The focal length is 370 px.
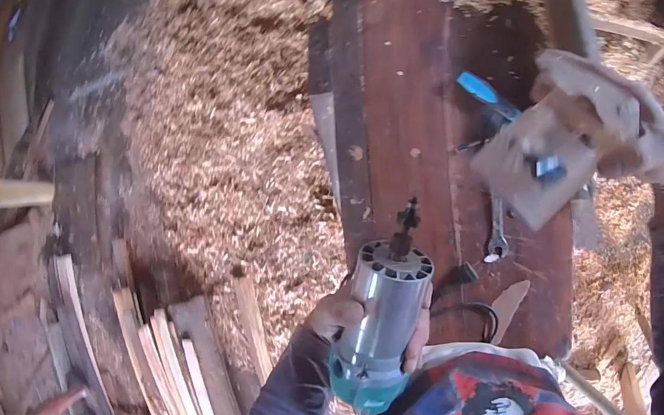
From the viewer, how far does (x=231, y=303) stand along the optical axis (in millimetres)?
1455

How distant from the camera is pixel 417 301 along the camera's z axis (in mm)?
311

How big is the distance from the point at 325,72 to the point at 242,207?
884mm

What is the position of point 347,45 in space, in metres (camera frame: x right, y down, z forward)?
(0.014, -0.299, 0.644)

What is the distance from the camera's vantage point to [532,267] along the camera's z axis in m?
0.577

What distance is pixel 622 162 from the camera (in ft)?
0.672

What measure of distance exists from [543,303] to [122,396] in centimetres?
204.9

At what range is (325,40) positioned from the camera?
65.1 centimetres

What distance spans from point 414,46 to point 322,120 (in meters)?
0.217

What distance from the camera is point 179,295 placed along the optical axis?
1.498 metres

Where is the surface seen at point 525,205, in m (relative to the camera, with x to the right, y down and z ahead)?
(0.135, -0.005, 0.239)

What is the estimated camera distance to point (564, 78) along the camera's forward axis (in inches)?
8.91

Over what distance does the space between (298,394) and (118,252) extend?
1.549 metres

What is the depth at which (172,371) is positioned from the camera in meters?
1.380

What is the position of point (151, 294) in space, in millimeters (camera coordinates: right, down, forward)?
(-830, 340, 1511)

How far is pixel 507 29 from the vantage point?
1.948ft
